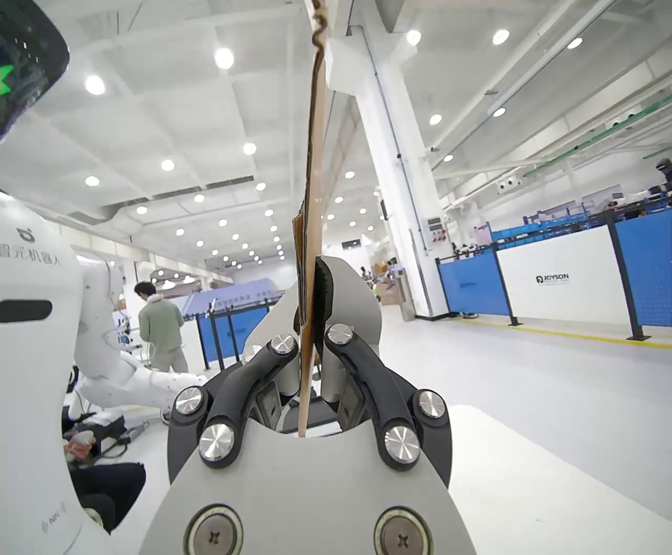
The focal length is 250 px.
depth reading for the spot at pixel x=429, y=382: 7.6 ft.
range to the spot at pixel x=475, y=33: 9.2 ft.
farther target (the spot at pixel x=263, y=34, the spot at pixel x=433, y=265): The spot at pixel x=433, y=265.
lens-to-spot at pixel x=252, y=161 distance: 14.6 ft.
